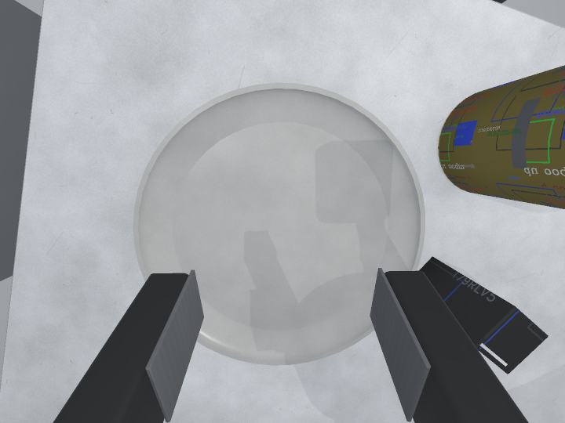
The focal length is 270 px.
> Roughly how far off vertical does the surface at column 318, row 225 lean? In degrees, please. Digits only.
90
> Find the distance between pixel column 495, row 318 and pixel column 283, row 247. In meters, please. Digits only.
0.119
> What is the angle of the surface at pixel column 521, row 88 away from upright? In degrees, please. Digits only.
1
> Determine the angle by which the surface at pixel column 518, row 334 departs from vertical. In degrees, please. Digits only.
90
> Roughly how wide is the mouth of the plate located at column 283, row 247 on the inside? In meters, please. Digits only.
0.178
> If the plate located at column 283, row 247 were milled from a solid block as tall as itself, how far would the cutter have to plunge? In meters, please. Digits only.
0.010
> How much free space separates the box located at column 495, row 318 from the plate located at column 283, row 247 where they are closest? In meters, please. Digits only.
0.006
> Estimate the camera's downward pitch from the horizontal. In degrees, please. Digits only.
78
